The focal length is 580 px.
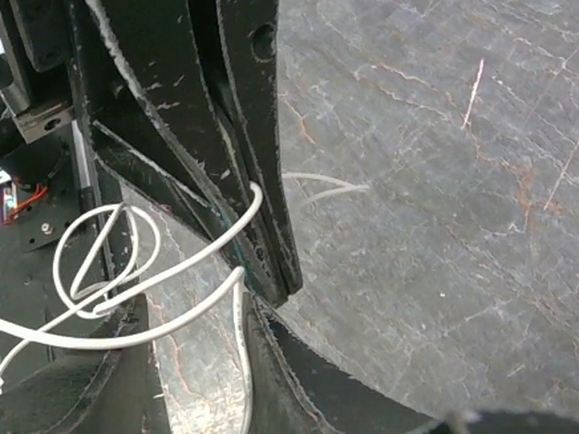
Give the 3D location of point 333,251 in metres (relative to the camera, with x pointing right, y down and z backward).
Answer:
(0.032, 0.027, -0.453)

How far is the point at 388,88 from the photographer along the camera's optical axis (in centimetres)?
51.3

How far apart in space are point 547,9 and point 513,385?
31.0 cm

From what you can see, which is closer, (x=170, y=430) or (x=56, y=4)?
(x=56, y=4)

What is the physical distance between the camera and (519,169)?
1.469 feet

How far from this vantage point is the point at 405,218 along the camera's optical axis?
452mm

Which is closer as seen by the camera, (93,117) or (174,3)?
(174,3)

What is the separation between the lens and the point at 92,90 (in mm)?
151

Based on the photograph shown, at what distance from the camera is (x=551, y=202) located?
16.94 inches

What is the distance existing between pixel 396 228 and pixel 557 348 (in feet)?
0.43

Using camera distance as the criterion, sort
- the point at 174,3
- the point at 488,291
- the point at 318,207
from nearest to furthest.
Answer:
1. the point at 174,3
2. the point at 488,291
3. the point at 318,207

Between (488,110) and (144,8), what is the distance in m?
0.41

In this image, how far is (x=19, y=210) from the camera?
548mm

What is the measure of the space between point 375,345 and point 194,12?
322 millimetres

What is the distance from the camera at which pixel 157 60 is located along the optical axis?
12.5 cm

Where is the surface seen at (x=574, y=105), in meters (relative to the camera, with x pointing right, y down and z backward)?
(0.206, -0.081, -0.461)

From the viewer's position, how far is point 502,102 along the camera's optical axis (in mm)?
478

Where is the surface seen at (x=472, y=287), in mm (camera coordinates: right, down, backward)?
(123, 49, -415)

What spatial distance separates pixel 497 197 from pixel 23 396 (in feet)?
1.35

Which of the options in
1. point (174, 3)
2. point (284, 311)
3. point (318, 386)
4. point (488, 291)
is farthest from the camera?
point (284, 311)

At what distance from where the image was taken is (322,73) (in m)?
0.54

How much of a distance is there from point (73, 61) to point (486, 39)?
44.1 cm

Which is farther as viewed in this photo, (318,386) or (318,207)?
(318,207)
